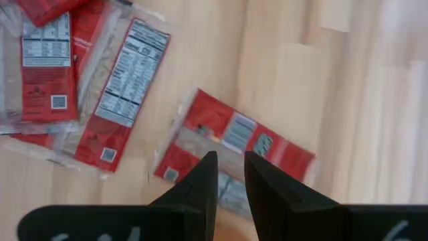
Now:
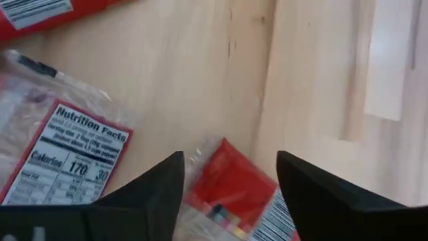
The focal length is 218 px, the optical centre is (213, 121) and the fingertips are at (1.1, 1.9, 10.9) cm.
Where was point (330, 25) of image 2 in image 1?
out of view
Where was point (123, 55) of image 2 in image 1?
out of view
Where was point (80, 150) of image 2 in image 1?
[146, 42]
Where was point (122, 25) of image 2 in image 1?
out of view
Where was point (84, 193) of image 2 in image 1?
[149, 64]
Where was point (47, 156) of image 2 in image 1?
[131, 44]
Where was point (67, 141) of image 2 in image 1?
[140, 37]
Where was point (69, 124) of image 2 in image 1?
[140, 29]
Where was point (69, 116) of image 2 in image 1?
[140, 25]
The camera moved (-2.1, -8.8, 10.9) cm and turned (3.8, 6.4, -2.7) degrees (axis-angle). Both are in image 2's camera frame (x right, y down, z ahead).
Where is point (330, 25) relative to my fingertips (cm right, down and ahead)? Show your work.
Match in image 1: out of view, so can't triangulate
Depth by eye ≈ 17.5 cm
Right of the camera ≈ 9.6 cm
Down from the camera ≈ -7.9 cm
From the fingertips = (right, down, depth) - fingertips = (9.6, -7.9, 17.5) - (1.1, 1.9, 10.9) = (8.5, -9.8, 6.6) cm
Is that point where the fingertips would close? no
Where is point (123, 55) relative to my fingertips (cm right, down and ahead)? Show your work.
Match in image 1: out of view, so can't triangulate
Depth by eye ≈ 13.2 cm
Right of the camera = (x - centre x) * depth / focal length = (123 - 213) * 13.2 / 218 = -5.4 cm
Down from the camera = (y - centre y) * depth / focal length = (55 - 121) * 13.2 / 218 = -4.0 cm
From the fingertips = (right, down, depth) - fingertips = (-5.4, -4.0, 13.2) - (1.1, 1.9, 10.9) = (-6.5, -5.9, 2.3) cm
Is that point where the fingertips would close? no
